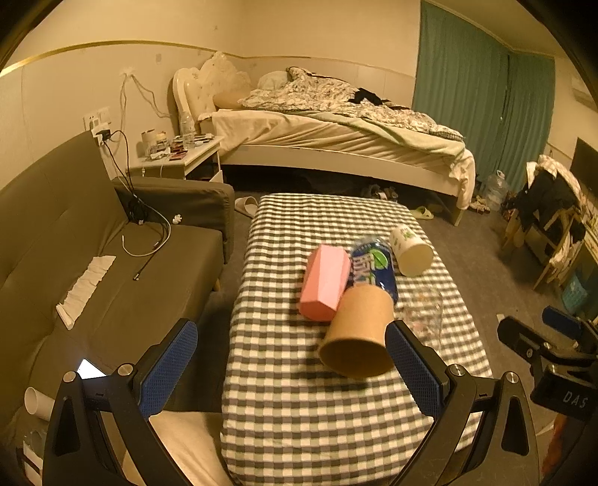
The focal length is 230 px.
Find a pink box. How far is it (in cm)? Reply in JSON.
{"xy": [325, 286], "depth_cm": 29.0}
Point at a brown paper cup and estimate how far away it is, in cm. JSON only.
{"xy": [359, 333], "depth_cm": 20.9}
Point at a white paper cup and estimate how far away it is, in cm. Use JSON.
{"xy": [411, 251], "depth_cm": 34.6}
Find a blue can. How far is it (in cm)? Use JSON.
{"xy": [374, 267], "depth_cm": 29.8}
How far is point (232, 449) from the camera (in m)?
0.175
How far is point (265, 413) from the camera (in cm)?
21.2
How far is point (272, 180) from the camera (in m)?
1.744
